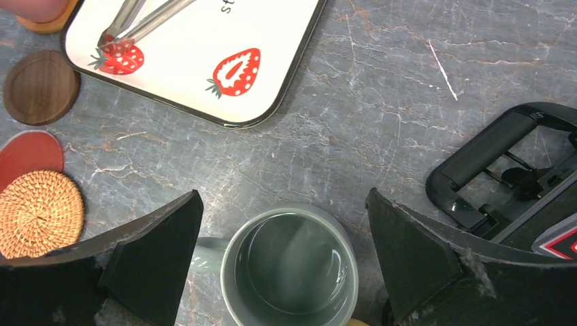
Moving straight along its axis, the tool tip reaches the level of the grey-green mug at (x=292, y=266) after 1.5 centimetres.
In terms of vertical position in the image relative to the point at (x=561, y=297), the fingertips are further up.
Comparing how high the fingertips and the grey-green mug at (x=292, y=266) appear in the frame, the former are higher.
